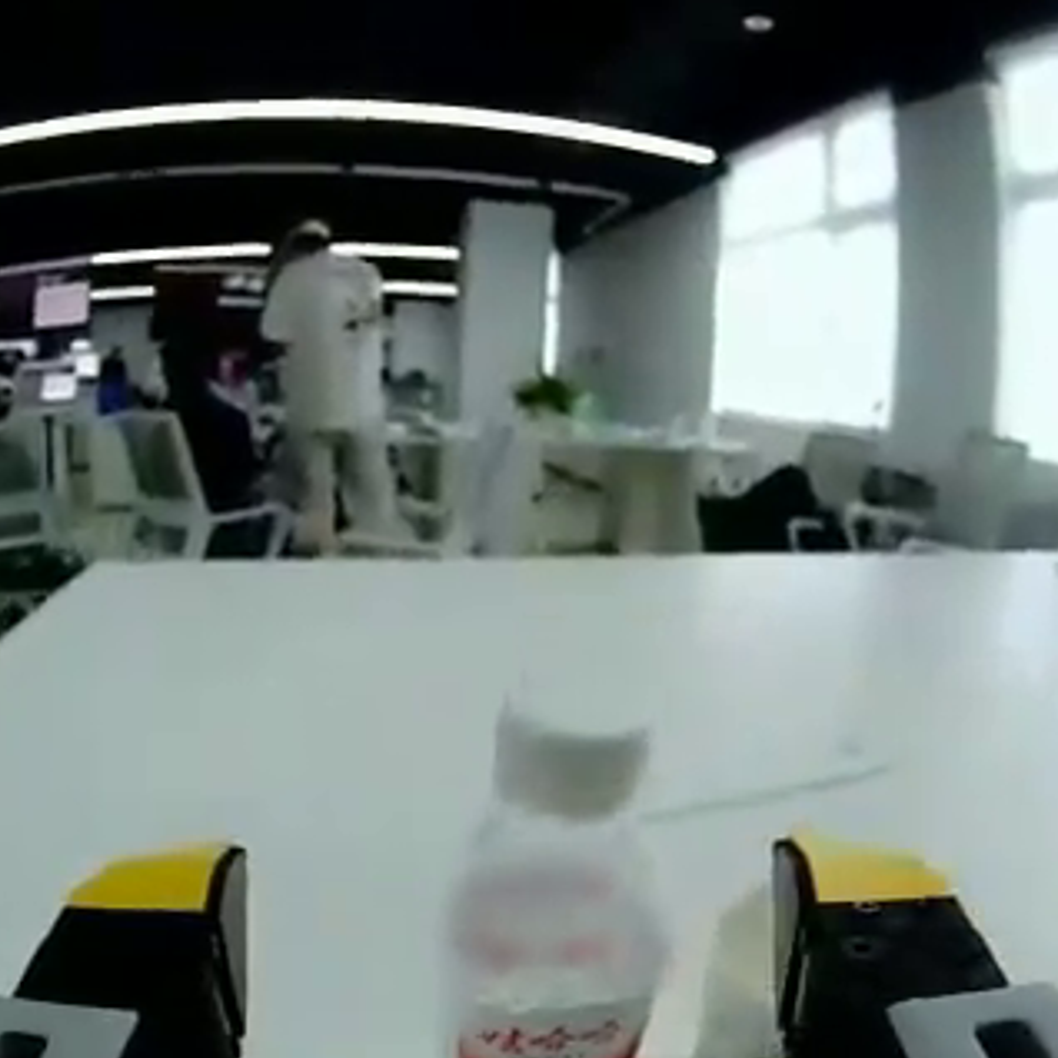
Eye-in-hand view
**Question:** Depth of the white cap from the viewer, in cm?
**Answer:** 13.1 cm

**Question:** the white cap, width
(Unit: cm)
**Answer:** 3.0 cm

